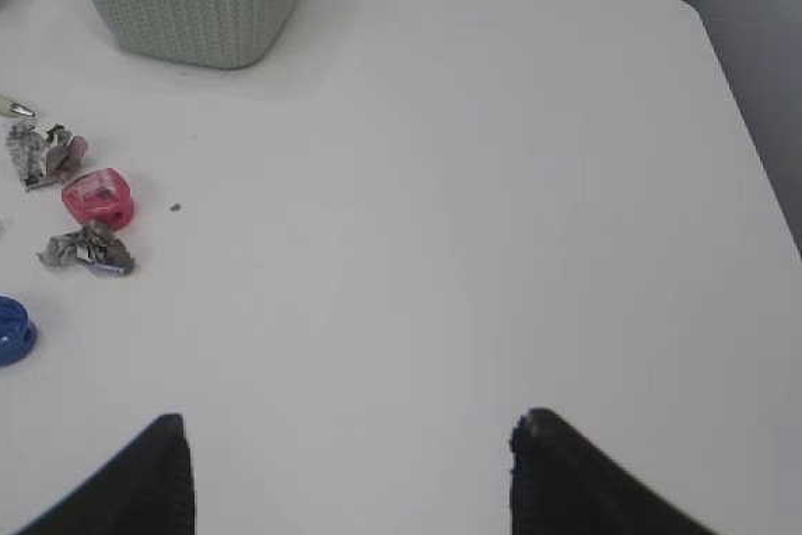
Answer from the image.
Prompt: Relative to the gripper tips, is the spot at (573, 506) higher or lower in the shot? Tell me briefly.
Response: In the shot, the spot at (573, 506) appears lower than the gripper tips.

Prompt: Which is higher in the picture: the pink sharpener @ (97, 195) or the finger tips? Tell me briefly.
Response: In the picture, the pink sharpener @ (97, 195) appears higher than the finger tips.

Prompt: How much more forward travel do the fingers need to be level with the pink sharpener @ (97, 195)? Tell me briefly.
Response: Roughly 31.7 centimetres ahead of the tips.

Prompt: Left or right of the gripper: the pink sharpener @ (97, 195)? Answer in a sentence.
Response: For the pink sharpener @ (97, 195), it's left.

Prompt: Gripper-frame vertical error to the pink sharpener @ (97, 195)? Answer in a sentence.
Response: Shift 5.2 centimetres down.

